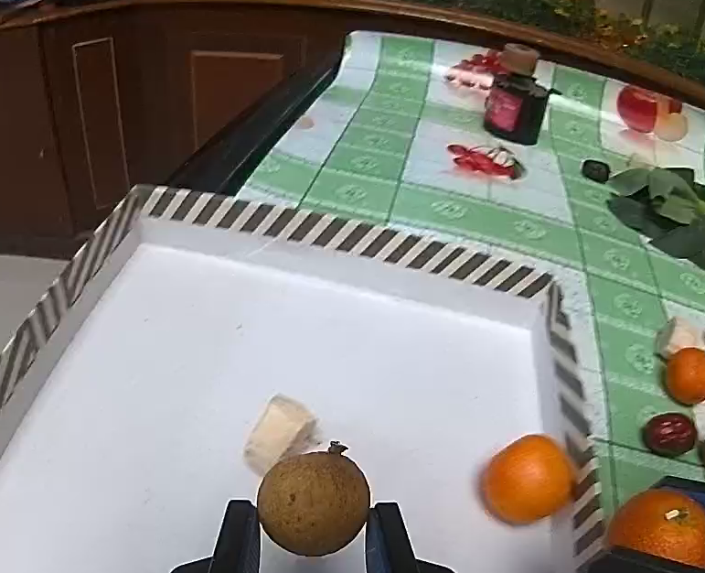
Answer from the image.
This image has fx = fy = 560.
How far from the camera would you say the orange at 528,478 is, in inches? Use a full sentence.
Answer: The range from the camera to the orange at 528,478 is 7.3 inches.
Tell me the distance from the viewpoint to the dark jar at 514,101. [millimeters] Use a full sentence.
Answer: From where the picture was taken, the dark jar at 514,101 is about 492 millimeters away.
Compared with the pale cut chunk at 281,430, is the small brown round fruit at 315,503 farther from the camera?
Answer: no
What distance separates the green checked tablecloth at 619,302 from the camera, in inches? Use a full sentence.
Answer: The green checked tablecloth at 619,302 has a depth from the camera of 13.1 inches.
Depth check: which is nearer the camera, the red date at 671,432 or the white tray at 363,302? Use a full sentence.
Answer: Comparing the red date at 671,432 and the white tray at 363,302, the smaller distance from the camera belongs to the red date.
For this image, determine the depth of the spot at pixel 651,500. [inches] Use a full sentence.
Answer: Seen from the camera, the spot at pixel 651,500 lies at a depth of 4.8 inches.
